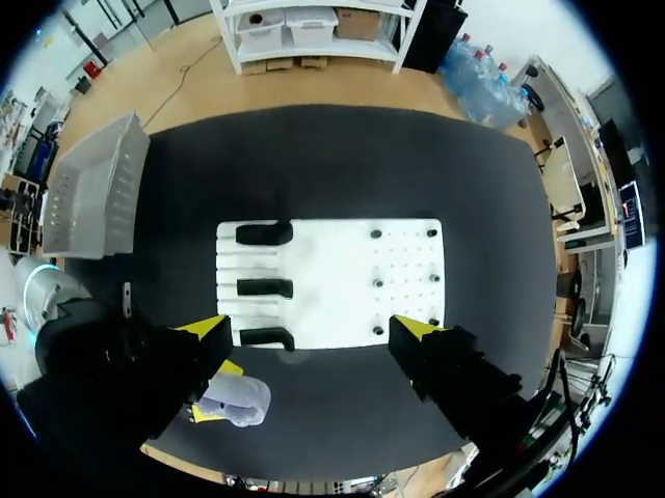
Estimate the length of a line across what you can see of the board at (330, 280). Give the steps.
Actual size ≈ 15.7 cm
Edges: (330, 220), (330, 348)
Size in pixels = 348 - 220 = 128 px
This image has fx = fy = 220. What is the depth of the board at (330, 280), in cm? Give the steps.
Distance from the camera = focal length × actual size / size in pixels = 220 × 15.7 / 128 = 27.0 cm
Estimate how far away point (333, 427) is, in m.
0.236
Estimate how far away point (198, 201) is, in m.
0.271
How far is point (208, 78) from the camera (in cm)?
117.1
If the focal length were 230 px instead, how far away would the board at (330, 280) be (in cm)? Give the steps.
Distance from the camera = focal length × actual size / size in pixels = 230 × 15.7 / 128 = 28.2 cm
